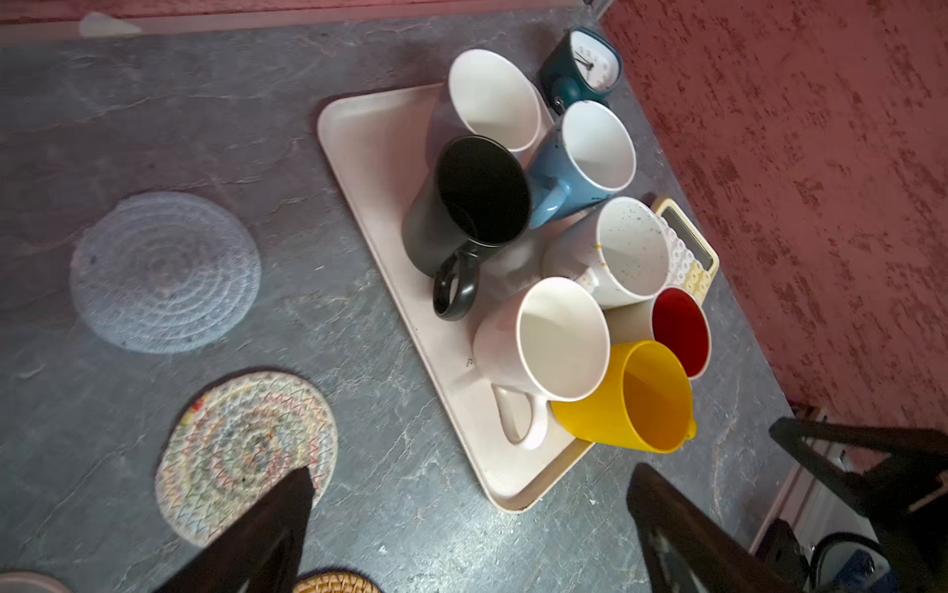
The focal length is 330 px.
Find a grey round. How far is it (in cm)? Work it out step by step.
Location: (166, 262)
Endpoints: (165, 191), (165, 353)
Span in the image = 353 − 191 = 162 px
True span ≈ 10.8 cm
Distance from the camera = focal length × true span ÷ span in the image = 330 × 10.8 ÷ 162 = 22.0 cm
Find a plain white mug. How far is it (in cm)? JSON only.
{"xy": [564, 334], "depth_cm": 26.9}
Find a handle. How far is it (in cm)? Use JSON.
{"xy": [459, 266], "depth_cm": 24.3}
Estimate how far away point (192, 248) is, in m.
0.241
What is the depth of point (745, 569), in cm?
6.0
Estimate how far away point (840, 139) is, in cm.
41.2
